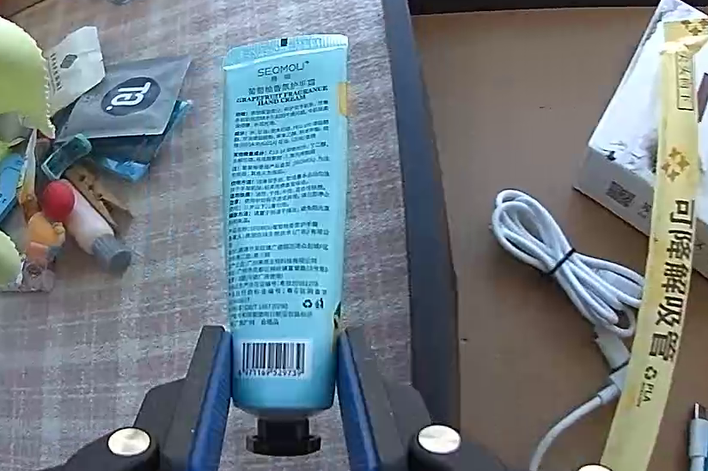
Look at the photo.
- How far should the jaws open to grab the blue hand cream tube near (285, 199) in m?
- 0.028 m
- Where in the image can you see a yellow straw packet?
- (664, 250)
